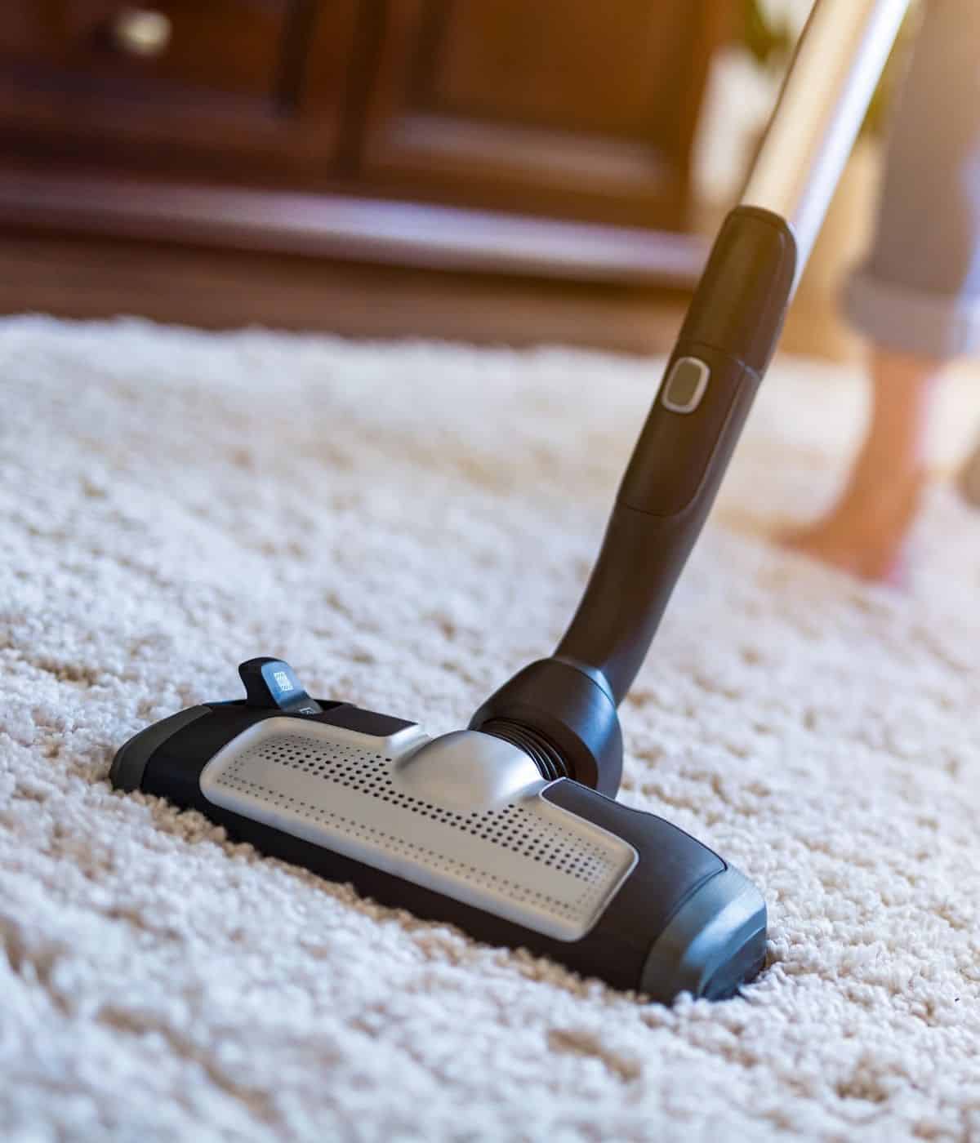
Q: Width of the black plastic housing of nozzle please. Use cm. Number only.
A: 5.7
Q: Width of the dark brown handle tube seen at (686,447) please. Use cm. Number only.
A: 3.9
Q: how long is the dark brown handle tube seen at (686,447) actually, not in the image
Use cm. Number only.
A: 20.6
